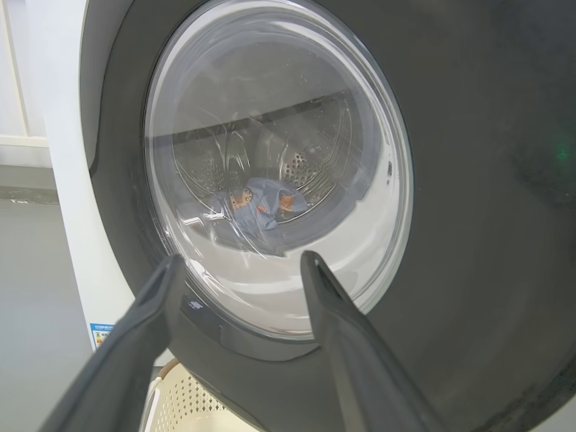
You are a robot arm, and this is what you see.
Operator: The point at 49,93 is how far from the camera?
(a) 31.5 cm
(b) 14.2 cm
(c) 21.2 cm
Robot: a
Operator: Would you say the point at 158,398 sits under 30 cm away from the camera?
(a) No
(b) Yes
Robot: a
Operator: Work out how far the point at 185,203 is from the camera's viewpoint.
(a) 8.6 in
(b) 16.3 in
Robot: b
